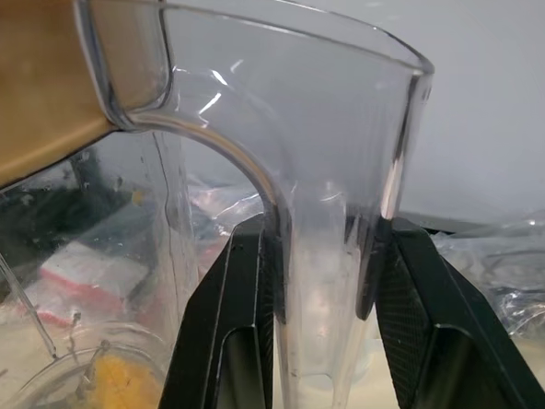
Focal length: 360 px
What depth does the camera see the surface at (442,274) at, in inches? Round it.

3 inches.

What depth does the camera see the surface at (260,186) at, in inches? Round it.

3 inches.

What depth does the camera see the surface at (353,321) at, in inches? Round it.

3 inches.

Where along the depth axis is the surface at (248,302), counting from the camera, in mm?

64 millimetres.

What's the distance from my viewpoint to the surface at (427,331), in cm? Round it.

6 centimetres.

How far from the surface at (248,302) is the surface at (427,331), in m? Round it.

0.03 metres.

